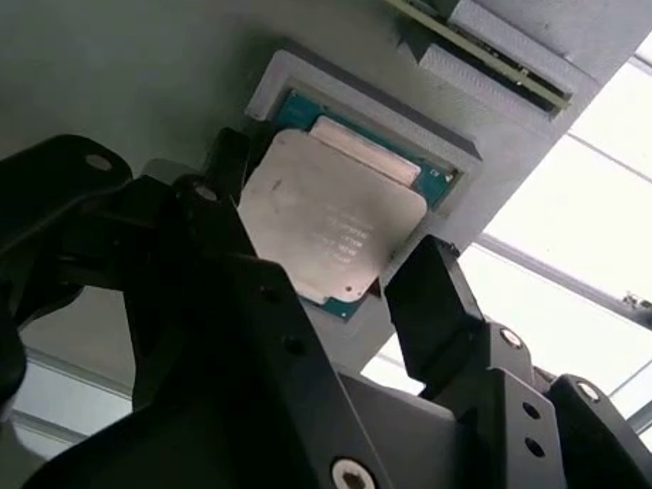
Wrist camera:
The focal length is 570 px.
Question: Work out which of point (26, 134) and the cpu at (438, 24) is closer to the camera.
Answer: cpu at (438, 24)

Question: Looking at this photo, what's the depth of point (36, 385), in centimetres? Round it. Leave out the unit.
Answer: 21

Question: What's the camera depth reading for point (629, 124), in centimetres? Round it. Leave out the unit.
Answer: 15

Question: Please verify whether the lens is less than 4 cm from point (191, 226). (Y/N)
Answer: N

